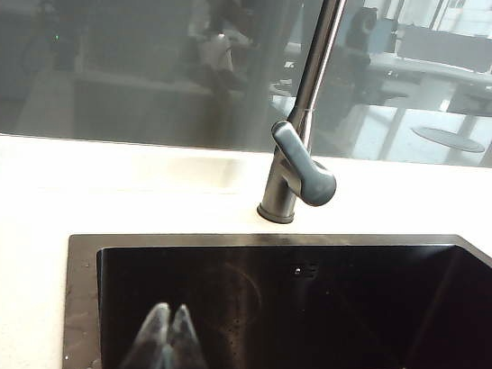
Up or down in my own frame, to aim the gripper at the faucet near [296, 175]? down
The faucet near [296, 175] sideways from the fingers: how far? right 9.6 cm
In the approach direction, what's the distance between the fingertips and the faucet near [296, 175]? 30.5 cm
